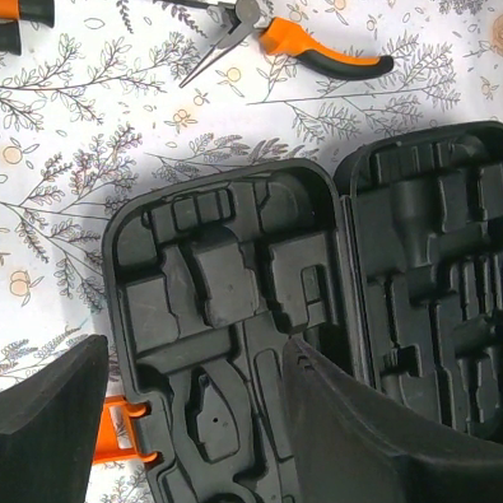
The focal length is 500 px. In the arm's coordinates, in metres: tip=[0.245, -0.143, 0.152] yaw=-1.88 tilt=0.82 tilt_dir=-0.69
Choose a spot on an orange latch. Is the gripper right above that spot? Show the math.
Orange latch: at (107, 448)
Going straight down, the gripper lands at: (118, 294)
Offset right in the image ~ -0.003 m
Offset up in the image ~ -0.095 m
Image right, in the arm's axes = (cos(yaw), sin(yaw)) = (cos(-1.88), sin(-1.88)) = (-0.304, -0.953)
Image up, in the arm's axes = (-sin(yaw), cos(yaw)) = (0.953, -0.304)
Move = offset right * image right + offset up * image up = -0.003 * (-0.304, -0.953) + (-0.095) * (0.953, -0.304) = (-0.090, 0.032) m
Target = tip + move = (0.245, -0.143) + (-0.090, 0.032) = (0.155, -0.111) m
Distance to move = sqrt((-0.090)**2 + 0.032**2) = 0.096 m
Lined up (within 0.02 m)? 0.096 >= 0.02, so no
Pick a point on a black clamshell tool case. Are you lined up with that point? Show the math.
Black clamshell tool case: at (387, 264)
Going straight down, the gripper lands at: (118, 294)
Offset right in the image ~ 0.182 m
Offset up in the image ~ 0.008 m
Image right, in the arm's axes = (cos(yaw), sin(yaw)) = (cos(-1.88), sin(-1.88)) = (-0.304, -0.953)
Image up, in the arm's axes = (-sin(yaw), cos(yaw)) = (0.953, -0.304)
Move = offset right * image right + offset up * image up = 0.182 * (-0.304, -0.953) + 0.008 * (0.953, -0.304) = (-0.048, -0.176) m
Target = tip + move = (0.245, -0.143) + (-0.048, -0.176) = (0.197, -0.319) m
Distance to move = sqrt((-0.048)**2 + (-0.176)**2) = 0.182 m
Lined up (within 0.02 m)? 0.182 >= 0.02, so no
